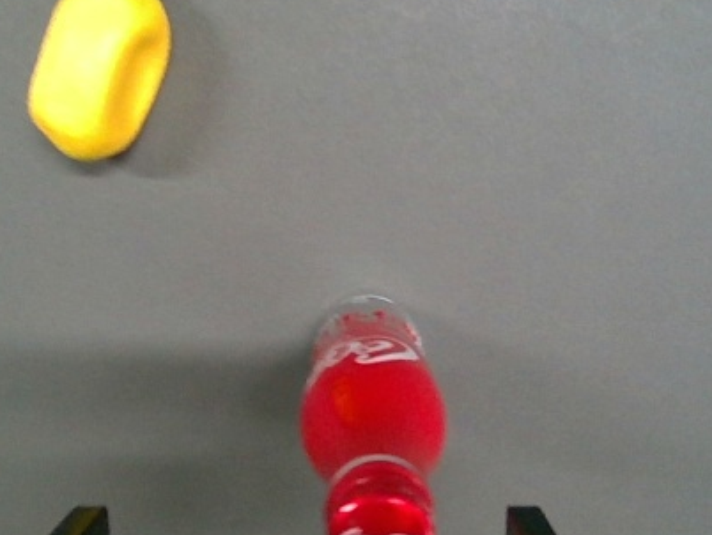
the spot at pixel (346, 236) range from camera (meters)	0.335
the spot at pixel (461, 169) depth (from camera) (meters)	0.332
the spot at pixel (209, 82) depth value (meters)	0.322
camera-to-spot at pixel (218, 20) distance (meters)	0.318
depth of the spot at pixel (321, 153) (meters)	0.329
the spot at pixel (220, 176) distance to camera (meters)	0.329
viewer distance to the spot at pixel (208, 32) (meters)	0.319
